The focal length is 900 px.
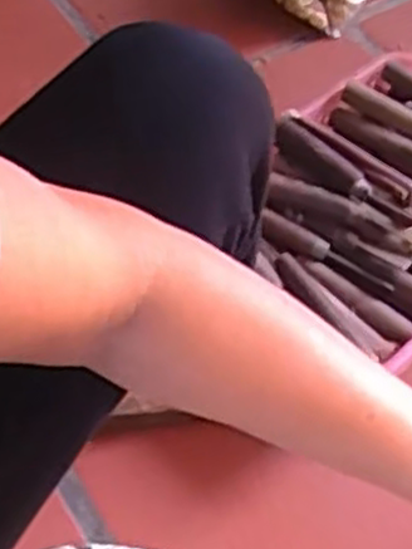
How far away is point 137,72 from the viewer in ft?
1.423

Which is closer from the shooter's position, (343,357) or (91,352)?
(91,352)

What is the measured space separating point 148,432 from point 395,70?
410 millimetres

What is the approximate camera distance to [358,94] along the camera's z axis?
82.9 centimetres

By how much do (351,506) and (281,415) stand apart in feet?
1.068

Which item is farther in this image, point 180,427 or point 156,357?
point 180,427

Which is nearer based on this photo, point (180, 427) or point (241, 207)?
point (241, 207)

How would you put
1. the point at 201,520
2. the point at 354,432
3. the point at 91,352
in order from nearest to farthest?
the point at 91,352, the point at 354,432, the point at 201,520

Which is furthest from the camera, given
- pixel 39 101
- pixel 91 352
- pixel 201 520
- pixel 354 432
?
pixel 201 520

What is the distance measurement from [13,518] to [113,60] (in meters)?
0.223

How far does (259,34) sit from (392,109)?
25.5 cm

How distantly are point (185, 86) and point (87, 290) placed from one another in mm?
148

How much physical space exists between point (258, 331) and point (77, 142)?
0.146 m

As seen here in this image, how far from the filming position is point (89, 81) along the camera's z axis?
0.444m

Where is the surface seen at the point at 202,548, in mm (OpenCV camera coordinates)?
(-2, 199, 681)

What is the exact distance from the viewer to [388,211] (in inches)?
29.81

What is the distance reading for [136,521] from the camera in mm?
690

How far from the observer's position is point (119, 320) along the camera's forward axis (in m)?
0.348

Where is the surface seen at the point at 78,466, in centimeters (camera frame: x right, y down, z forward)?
(-9.7, 14.5, 70.6)

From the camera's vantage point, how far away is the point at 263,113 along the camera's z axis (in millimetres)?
422

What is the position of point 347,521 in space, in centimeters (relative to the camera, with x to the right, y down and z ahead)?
(10.4, 18.1, 68.1)

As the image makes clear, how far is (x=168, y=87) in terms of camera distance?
428mm

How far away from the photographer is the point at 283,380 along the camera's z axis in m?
0.376
